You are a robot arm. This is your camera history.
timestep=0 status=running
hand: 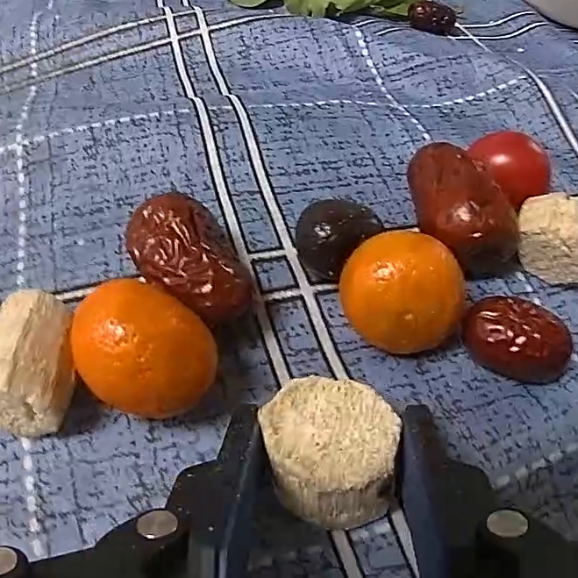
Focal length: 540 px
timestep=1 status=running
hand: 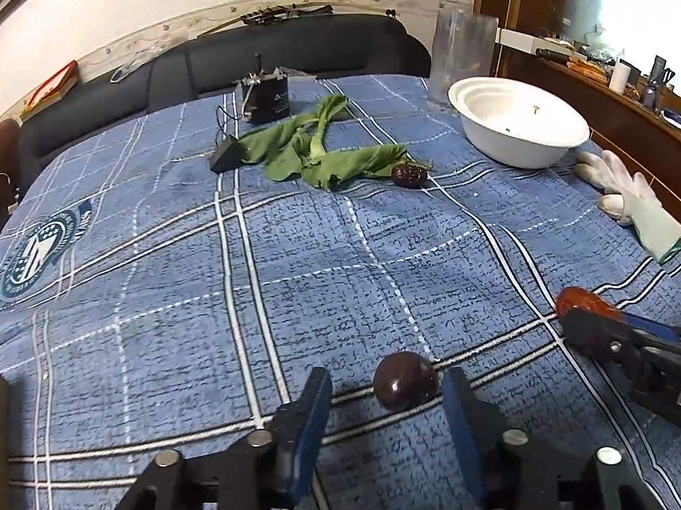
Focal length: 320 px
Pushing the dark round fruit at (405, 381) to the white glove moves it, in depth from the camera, farther
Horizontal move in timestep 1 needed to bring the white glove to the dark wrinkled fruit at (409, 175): left.
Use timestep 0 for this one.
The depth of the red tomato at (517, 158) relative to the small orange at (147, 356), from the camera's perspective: farther.
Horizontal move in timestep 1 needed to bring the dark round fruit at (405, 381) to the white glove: right.
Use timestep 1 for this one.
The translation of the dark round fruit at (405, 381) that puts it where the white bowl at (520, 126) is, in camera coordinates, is 14.6 cm right, 22.6 cm up and 19.0 cm forward.
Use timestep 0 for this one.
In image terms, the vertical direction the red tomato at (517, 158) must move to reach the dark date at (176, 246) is down.
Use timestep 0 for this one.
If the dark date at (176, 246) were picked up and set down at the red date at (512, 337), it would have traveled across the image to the right.
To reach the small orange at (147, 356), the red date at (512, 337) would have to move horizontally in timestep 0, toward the left.
